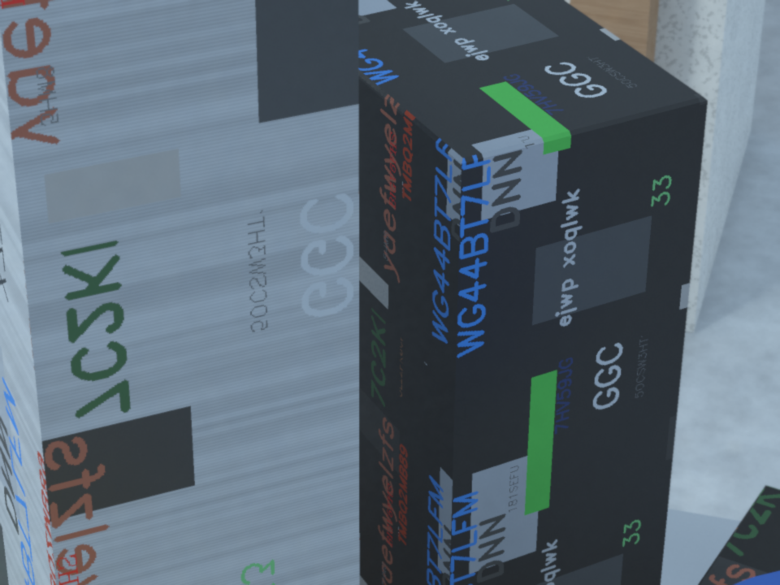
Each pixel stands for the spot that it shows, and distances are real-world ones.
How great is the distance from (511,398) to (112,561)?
124 mm

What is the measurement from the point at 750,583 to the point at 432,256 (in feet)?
0.324

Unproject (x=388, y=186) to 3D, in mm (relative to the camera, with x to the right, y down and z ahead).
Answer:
(0, -24, 476)

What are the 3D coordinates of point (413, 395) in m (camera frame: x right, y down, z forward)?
(0.005, 0.024, 0.493)

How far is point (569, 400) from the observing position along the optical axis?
49.2 centimetres

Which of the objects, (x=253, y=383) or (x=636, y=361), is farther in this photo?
(x=636, y=361)

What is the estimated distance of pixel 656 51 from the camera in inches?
89.17

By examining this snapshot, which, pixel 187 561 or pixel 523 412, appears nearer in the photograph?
pixel 187 561

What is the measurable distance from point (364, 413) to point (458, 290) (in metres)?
0.075

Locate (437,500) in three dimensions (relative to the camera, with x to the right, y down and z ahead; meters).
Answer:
(0.011, 0.049, 0.496)

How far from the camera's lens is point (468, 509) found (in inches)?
19.40

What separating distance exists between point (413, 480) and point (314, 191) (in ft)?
0.506

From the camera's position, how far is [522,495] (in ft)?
1.638

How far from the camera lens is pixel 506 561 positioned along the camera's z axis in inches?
20.00

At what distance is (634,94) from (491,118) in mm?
34

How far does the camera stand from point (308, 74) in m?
0.354

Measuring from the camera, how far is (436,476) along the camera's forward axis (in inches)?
19.41

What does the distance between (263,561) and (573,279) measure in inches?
4.30

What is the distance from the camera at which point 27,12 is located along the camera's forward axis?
1.074 ft

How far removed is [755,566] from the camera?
608 millimetres
